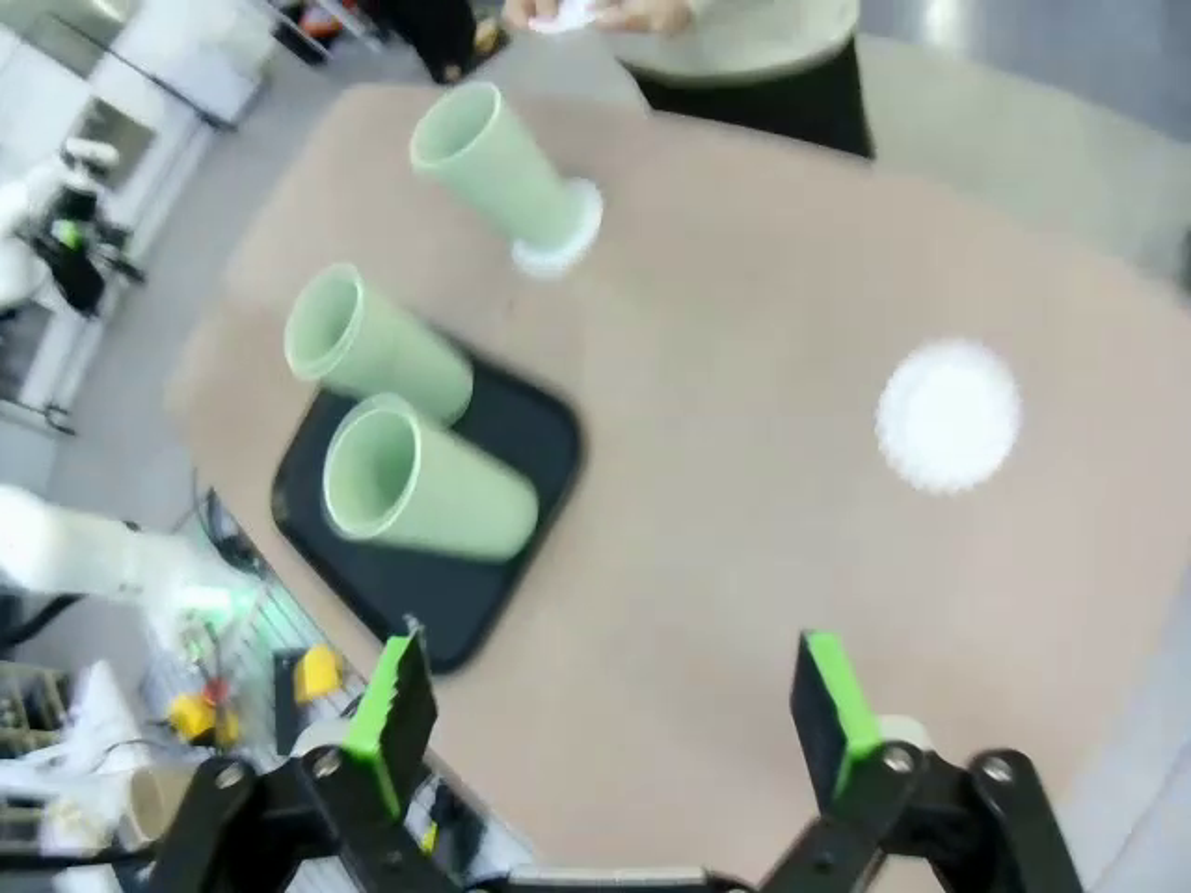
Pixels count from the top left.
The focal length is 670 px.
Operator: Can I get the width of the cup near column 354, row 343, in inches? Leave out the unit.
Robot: 3
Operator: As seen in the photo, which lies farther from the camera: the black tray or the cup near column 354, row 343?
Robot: black tray
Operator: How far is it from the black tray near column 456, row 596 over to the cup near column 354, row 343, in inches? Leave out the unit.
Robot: 9
